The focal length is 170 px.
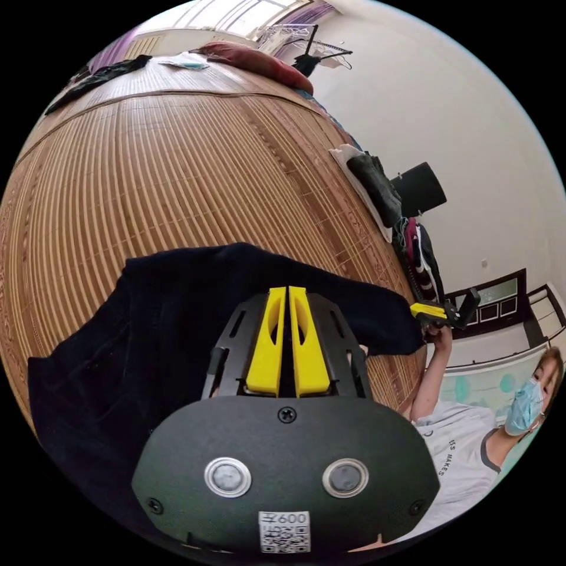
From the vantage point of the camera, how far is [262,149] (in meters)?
0.292

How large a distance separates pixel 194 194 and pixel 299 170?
0.249 metres

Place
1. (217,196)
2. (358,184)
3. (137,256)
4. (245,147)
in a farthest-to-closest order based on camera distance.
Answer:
(358,184) > (245,147) > (217,196) > (137,256)

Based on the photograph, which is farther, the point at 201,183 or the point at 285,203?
the point at 285,203

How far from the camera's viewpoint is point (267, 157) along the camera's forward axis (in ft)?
0.969

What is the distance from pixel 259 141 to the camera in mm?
291

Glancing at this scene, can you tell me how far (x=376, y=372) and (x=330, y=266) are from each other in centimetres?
28.8

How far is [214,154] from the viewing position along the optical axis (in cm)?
21.6

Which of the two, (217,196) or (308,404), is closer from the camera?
(308,404)

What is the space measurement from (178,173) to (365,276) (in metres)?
0.416

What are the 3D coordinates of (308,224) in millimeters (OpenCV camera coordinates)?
(49, -126, 318)

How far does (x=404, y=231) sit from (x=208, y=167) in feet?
2.550

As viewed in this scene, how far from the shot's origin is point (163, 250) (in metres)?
0.152

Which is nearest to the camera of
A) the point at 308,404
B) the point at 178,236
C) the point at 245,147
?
the point at 308,404

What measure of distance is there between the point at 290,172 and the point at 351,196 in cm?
19.6

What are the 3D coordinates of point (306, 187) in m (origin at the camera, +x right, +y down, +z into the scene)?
(0.048, -0.220, 0.327)

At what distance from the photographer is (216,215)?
20.2 cm

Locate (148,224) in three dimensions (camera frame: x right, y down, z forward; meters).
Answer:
(-0.157, -0.073, 0.145)

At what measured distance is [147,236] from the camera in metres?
0.143

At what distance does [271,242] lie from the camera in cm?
25.0

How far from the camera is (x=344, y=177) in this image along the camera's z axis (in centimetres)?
42.0

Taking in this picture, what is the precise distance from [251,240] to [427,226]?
124.88 inches
